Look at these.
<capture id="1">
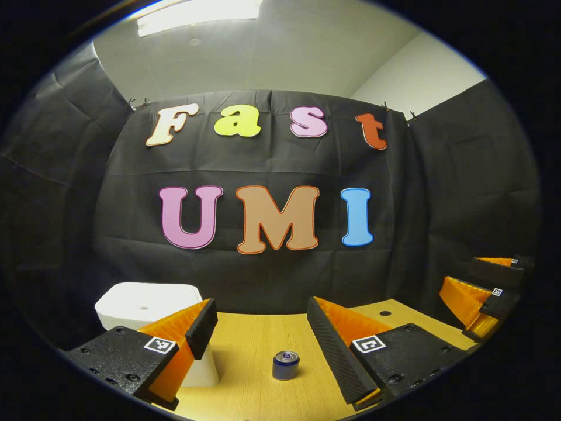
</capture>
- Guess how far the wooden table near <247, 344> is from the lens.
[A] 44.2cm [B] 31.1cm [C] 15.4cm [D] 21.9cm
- [A]
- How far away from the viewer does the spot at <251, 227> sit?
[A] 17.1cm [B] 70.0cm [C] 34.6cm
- [B]
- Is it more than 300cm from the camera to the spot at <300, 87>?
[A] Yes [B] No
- [B]
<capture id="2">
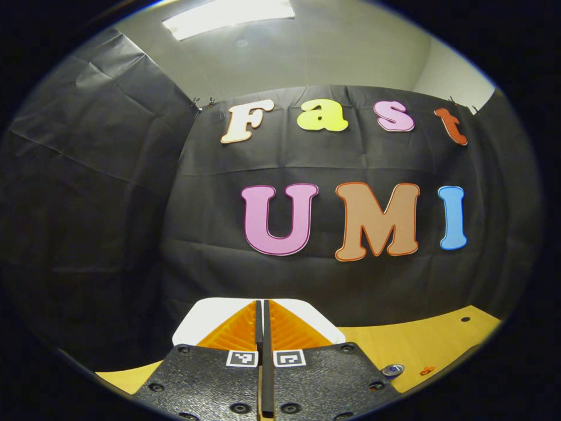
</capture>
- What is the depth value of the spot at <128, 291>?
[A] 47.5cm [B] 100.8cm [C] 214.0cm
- [A]
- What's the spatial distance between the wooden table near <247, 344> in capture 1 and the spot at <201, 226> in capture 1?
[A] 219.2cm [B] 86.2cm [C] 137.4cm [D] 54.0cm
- [D]
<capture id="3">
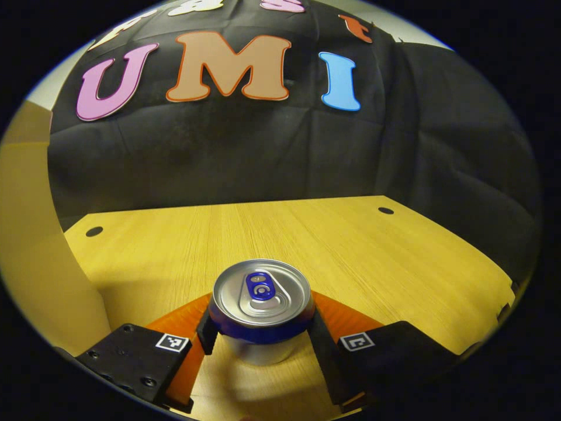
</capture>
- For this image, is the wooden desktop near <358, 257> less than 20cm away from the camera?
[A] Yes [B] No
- [B]
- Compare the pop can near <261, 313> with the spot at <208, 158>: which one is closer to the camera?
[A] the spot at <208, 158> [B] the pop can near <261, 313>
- [B]
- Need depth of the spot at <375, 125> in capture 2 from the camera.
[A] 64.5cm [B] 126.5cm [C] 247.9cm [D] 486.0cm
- [A]
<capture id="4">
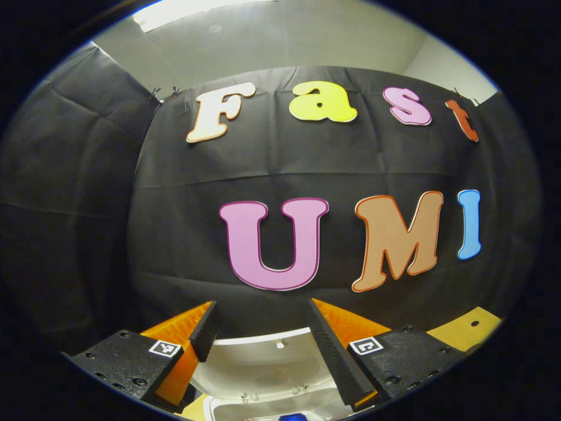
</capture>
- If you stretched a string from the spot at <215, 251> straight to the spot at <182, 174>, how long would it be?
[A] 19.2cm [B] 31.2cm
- [B]
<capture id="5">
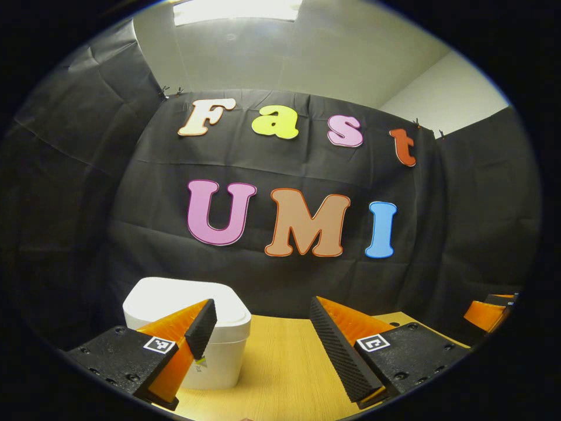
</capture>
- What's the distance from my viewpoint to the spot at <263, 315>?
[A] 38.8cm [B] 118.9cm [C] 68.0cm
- [C]
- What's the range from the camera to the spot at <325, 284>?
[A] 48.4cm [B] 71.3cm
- [B]
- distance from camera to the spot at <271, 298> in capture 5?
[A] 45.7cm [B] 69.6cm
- [B]
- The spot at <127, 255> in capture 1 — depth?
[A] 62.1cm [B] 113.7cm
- [A]
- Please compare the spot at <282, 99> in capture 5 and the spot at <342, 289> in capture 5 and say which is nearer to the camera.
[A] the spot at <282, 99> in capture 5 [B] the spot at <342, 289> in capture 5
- [B]
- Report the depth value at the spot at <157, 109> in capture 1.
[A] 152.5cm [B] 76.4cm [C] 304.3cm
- [B]
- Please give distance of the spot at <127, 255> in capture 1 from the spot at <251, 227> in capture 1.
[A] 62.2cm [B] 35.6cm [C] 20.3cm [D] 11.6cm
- [A]
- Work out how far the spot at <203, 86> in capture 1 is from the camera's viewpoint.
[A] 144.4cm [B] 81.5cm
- [A]
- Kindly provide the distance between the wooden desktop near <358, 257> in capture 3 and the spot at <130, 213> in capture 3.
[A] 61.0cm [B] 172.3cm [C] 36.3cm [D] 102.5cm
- [A]
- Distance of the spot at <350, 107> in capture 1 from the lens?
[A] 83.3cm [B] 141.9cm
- [A]
